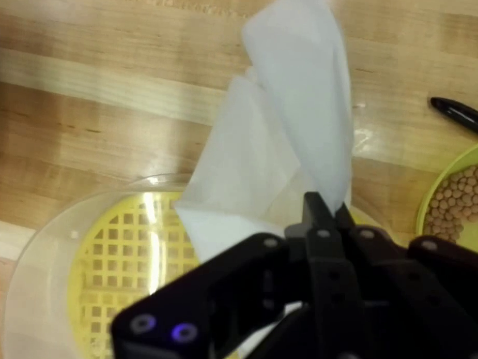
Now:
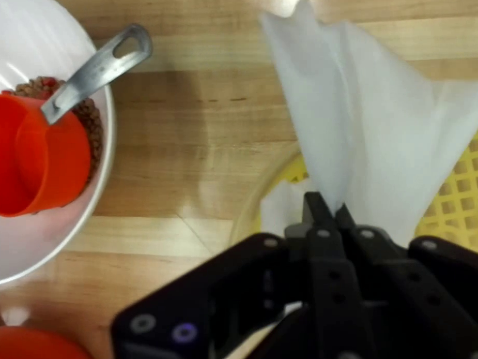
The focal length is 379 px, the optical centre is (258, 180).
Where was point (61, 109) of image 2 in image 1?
out of view
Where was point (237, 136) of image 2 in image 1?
[85, 164]
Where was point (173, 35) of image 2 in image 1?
[48, 57]
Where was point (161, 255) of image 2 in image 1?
out of view
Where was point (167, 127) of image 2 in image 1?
[26, 141]
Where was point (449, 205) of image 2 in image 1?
hidden
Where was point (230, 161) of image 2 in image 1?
[75, 185]
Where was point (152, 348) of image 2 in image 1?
on the gripper
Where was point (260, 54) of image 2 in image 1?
[120, 94]
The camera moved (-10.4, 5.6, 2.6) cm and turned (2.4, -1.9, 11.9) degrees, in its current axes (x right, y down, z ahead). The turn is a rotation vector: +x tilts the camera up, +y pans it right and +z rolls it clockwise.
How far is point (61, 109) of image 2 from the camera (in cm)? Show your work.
Same point in image 1: out of view, so can't triangulate
Estimated depth ~ 20.5 cm
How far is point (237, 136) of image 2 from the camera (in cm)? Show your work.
Same point in image 1: (85, 164)
Lens distortion: small
Without the rotation = (85, 164) rotated by (-2.4, 1.9, -11.9) degrees = (102, 214)
Parallax in x = 102 - 237 = -135 px
Pixels from centre = 102 - 258 = -156 px
Depth = (focal length * move right - pixels from centre * move ahead) / parallax = (379 * (-10.4) - (-156) * 2.6) / (-135) = (-3941.6 - (-405.6)) / (-135) = -3536 / (-135) = 26.2 cm
